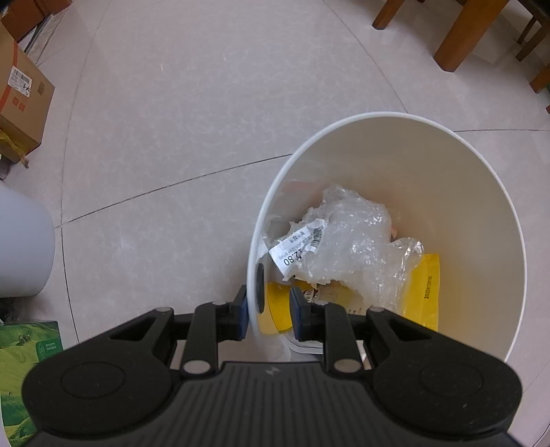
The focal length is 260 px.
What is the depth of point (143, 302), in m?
0.371
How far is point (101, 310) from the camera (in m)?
0.366
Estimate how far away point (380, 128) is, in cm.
16.4
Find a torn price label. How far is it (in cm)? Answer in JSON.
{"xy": [304, 239], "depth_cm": 20.6}
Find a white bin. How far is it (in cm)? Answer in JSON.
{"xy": [404, 162], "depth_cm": 19.1}
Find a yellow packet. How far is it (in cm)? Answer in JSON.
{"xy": [417, 289], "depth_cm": 21.6}
